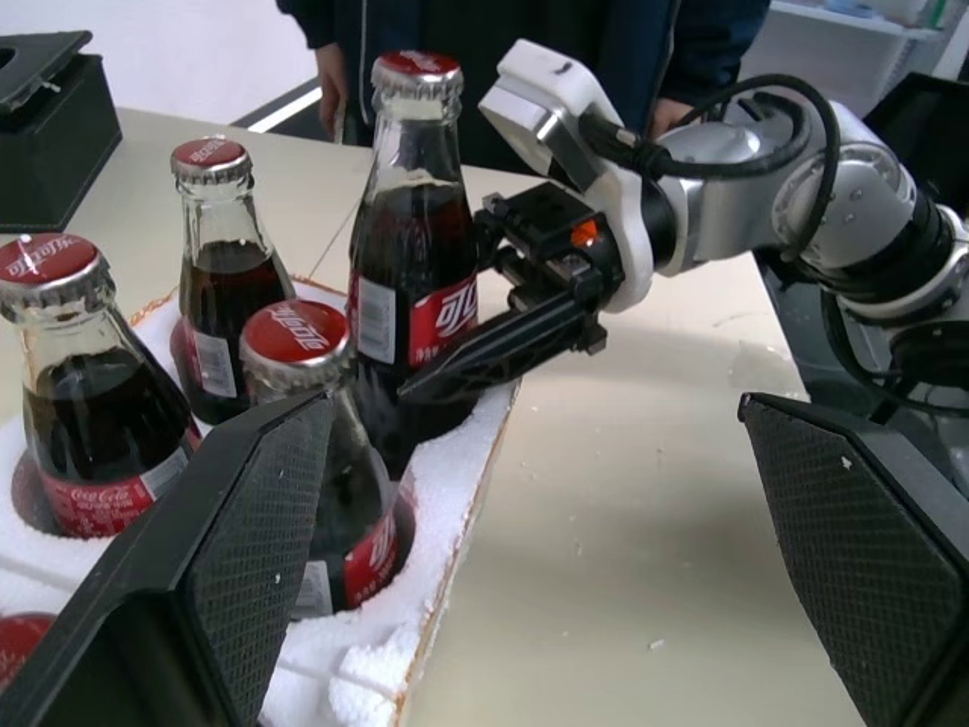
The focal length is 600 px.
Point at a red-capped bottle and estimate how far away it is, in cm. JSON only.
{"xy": [412, 246], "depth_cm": 20.6}
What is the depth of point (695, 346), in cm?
47.3
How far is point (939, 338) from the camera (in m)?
0.30
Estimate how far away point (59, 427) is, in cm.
18.1
